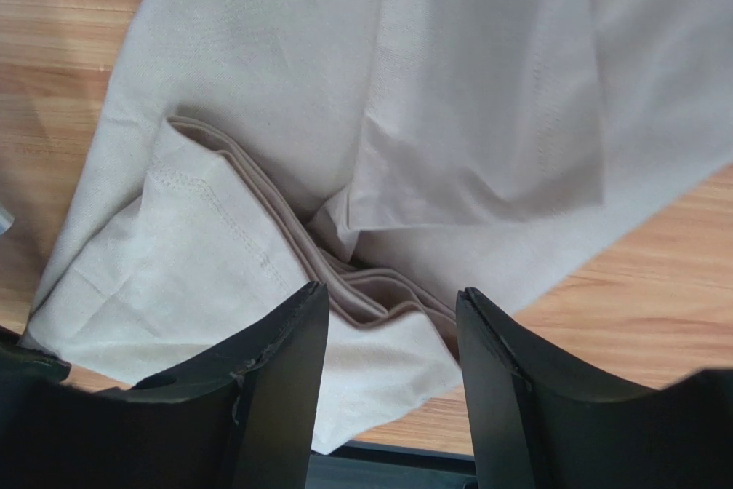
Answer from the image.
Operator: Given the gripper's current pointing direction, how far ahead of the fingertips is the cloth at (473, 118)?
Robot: Looks like 7.0 centimetres.
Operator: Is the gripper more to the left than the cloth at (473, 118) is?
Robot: Yes
